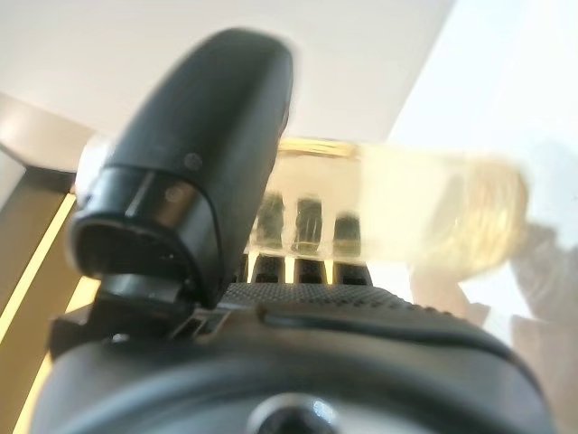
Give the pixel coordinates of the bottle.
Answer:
(433, 212)

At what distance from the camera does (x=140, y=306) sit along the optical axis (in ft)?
0.169
